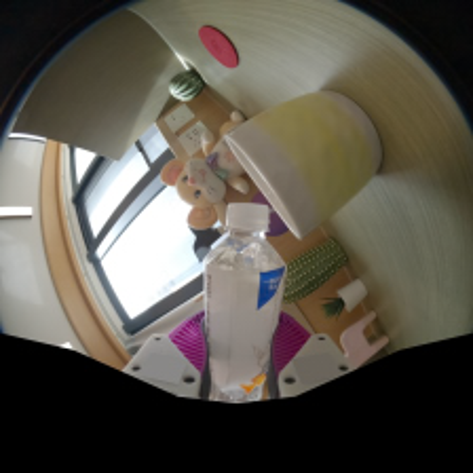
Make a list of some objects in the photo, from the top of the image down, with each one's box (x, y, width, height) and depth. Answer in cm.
yellow and white cup: [226, 91, 156, 148], 8.3 cm
plush mouse toy: [160, 112, 89, 118], 37.3 cm
green cactus plush: [283, 239, 65, 65], 34.9 cm
small potted plant: [323, 279, 44, 40], 31.9 cm
pink plastic stand: [340, 310, 49, 60], 29.1 cm

